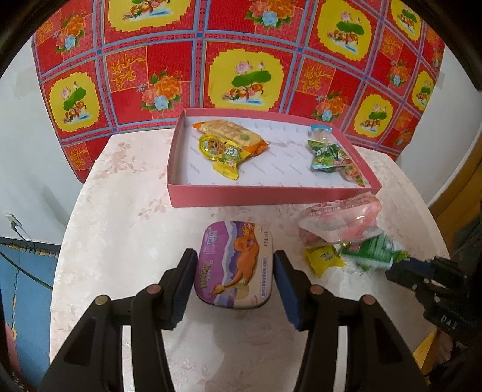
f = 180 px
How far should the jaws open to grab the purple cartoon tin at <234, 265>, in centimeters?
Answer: 4.6
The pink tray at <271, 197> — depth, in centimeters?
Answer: 18.5
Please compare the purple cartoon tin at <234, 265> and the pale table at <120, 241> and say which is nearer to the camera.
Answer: purple cartoon tin
